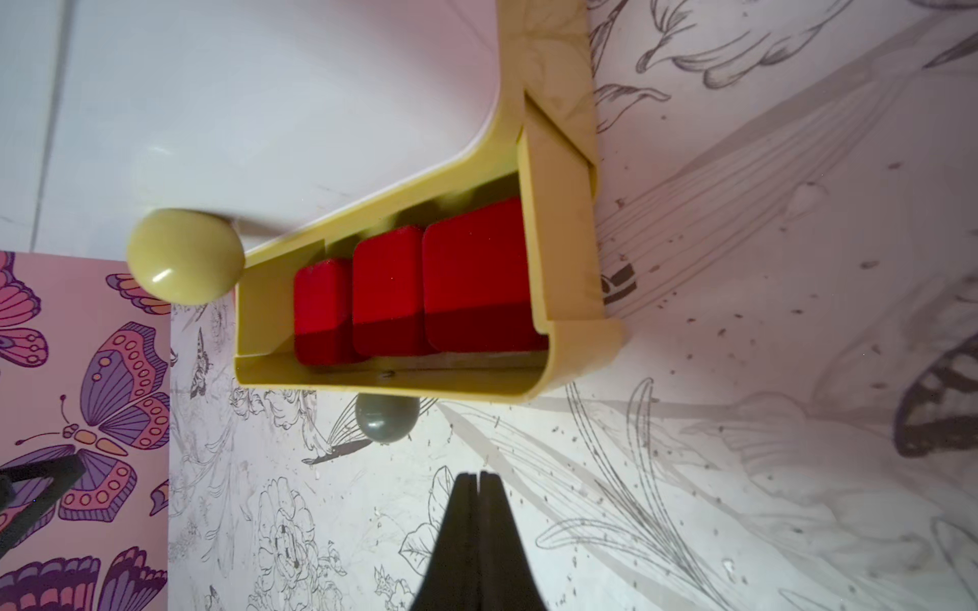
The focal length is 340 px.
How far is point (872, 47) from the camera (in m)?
0.10
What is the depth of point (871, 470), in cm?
9.3
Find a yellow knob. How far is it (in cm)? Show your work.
Position in the image: (185, 253)
Opposite edges: (177, 303), (194, 211)
Span in pixels = √((194 - 177)² + (303 - 211)²) = 94 px
Real span ≈ 2.7 cm
Depth = focal length × real span / span in pixels = 340 × 2.7 / 94 = 9.8 cm
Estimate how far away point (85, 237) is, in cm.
12.2
